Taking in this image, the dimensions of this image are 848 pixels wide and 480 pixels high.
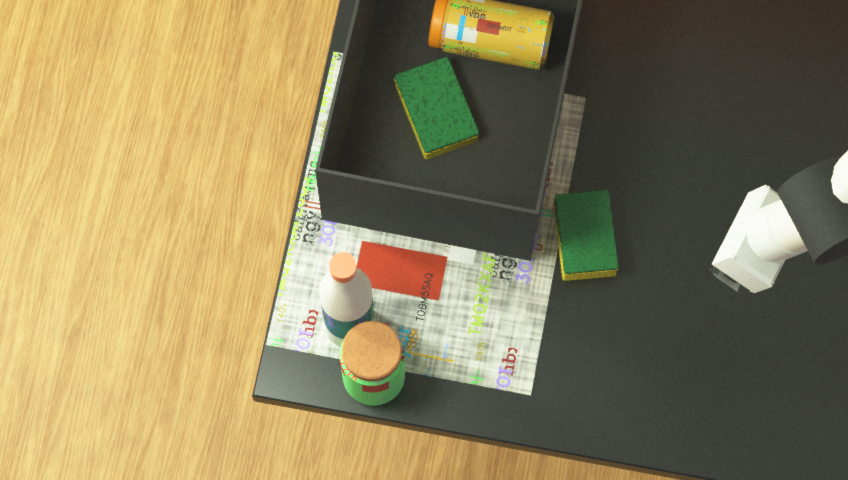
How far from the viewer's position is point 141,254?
3371 mm

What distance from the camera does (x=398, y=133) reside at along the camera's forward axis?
2507 mm

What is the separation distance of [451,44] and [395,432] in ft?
3.154

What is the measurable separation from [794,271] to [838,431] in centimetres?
20.3

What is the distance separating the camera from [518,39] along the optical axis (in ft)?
8.115

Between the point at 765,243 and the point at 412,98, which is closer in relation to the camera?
the point at 765,243

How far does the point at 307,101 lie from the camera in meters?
3.460

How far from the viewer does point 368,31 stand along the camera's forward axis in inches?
99.92

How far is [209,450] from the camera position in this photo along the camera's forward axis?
3.264 metres

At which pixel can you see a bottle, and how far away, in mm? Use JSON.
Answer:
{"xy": [345, 297], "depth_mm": 2263}

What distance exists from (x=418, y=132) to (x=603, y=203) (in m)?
0.242

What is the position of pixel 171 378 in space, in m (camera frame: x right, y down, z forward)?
(-0.412, 0.226, 3.302)

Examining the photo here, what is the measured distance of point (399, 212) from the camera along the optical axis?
7.836 ft

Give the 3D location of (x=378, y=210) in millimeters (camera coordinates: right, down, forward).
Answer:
(-54, -35, 2397)

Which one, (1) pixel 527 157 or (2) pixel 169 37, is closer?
(1) pixel 527 157

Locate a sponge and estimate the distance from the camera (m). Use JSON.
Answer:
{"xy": [585, 235], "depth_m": 2.432}

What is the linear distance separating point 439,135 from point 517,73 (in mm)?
139

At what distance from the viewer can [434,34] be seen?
248.9 cm

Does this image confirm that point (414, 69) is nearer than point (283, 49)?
Yes
